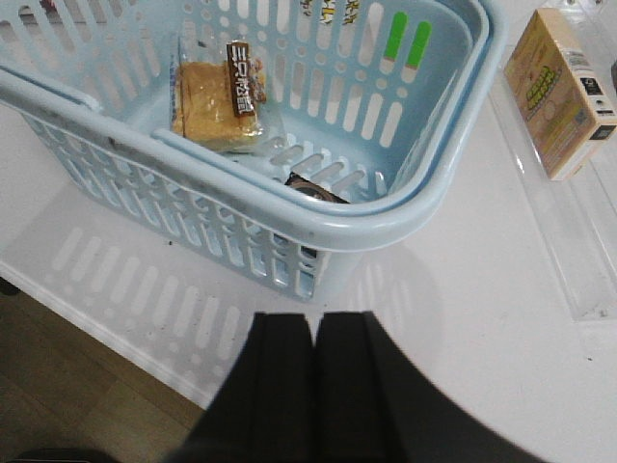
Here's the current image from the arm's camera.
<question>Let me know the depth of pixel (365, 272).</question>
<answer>It's about 16.2 inches away.</answer>
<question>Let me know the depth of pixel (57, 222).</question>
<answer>It's about 16.3 inches away.</answer>
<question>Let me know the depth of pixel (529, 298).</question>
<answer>It's about 16.1 inches away.</answer>
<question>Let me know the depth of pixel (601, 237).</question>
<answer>It's about 17.6 inches away.</answer>
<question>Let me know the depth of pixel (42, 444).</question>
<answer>It's about 41.2 inches away.</answer>
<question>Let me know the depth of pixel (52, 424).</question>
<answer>It's about 42.0 inches away.</answer>
